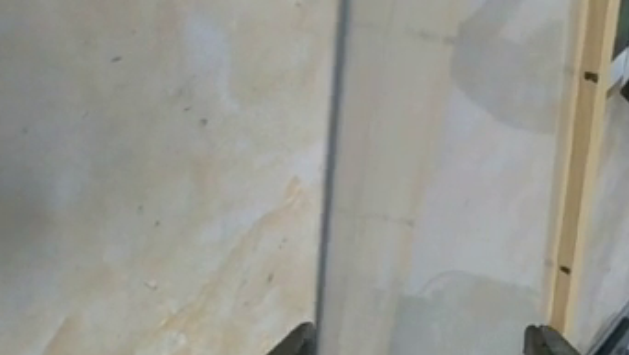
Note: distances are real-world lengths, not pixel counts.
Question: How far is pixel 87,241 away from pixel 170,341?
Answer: 41 millimeters

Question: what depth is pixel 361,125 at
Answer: 232 millimeters

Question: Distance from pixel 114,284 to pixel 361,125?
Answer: 89 millimeters

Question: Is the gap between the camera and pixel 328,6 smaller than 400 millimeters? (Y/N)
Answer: Y

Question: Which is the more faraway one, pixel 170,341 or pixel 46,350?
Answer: Pixel 170,341

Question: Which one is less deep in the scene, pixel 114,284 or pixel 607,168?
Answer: Pixel 114,284

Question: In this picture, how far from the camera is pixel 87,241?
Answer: 163 millimeters

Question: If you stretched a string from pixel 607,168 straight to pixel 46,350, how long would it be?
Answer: 409 millimeters

